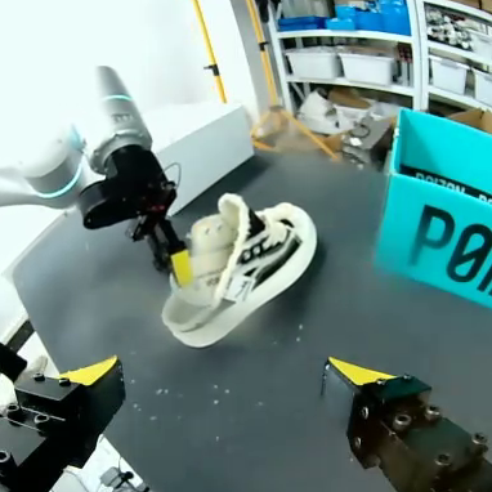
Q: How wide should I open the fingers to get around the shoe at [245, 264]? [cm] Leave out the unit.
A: 13.6
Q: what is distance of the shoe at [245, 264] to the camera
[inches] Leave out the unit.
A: 12.9
